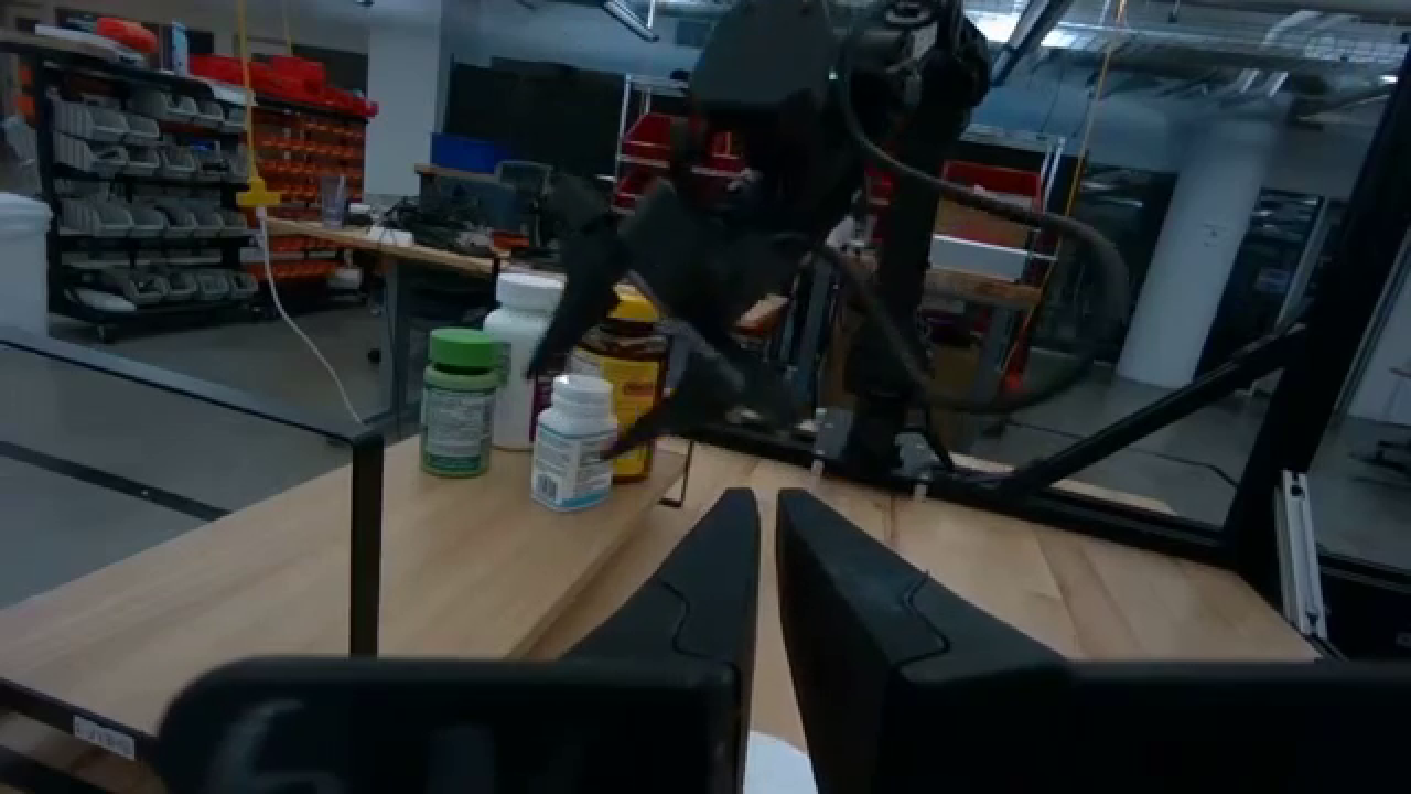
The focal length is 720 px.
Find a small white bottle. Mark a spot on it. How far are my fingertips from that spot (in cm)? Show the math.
Where the fingertips would meet: at (776, 529), depth ~ 11.0 cm
Small white bottle: at (569, 477), depth ~ 46.0 cm
Ahead = object depth - fingertip depth = 46.0 - 11.0 = 35.0 cm
Right of the fingertips ~ -10.1 cm
Down from the fingertips ~ 2.8 cm
Total distance = sqrt(ahead**2 + right**2 + down**2) = sqrt(35.0**2 + (-10.1)**2 + 2.8**2) = 36.5 cm
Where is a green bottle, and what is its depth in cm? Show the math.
Pixel: (464, 382)
Edge pixels: (447, 474), (471, 330)
Span in the image = sqrt((471 - 447)**2 + (474 - 330)**2) = 146 px
Physical span ~ 9.9 cm
Depth = focal length * physical span / span in the image = 720 * 9.9 / 146 = 48.8 cm
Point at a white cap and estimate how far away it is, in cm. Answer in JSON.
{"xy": [525, 290], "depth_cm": 52.9}
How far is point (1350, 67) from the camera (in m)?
3.847
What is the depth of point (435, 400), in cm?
47.3
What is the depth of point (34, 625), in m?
0.292
